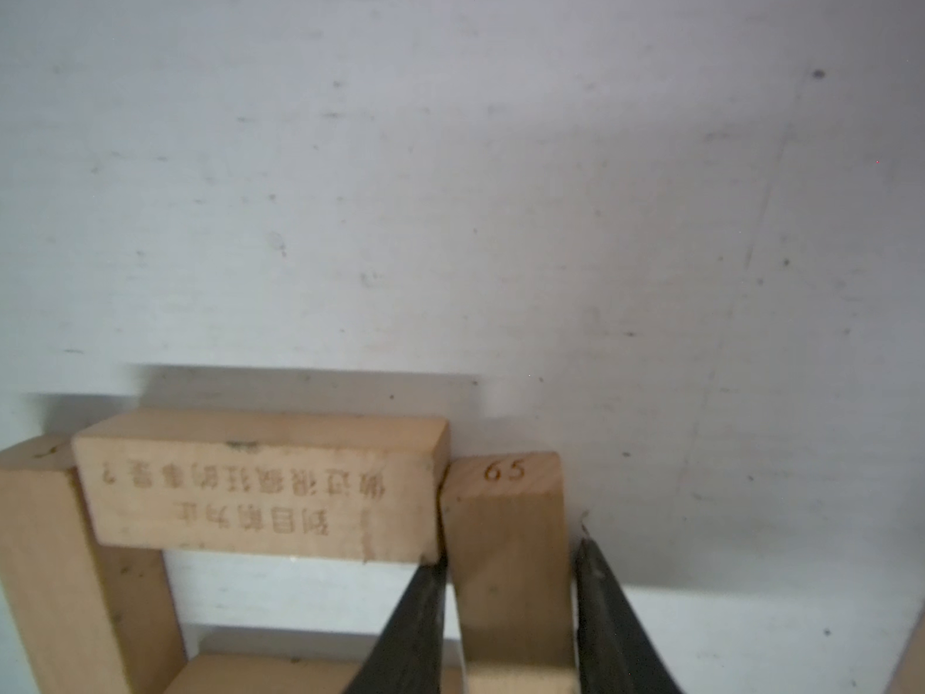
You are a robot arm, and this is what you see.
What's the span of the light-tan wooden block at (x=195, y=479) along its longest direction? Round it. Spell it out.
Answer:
Seven centimetres
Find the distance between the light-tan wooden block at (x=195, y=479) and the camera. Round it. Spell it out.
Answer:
Eight centimetres
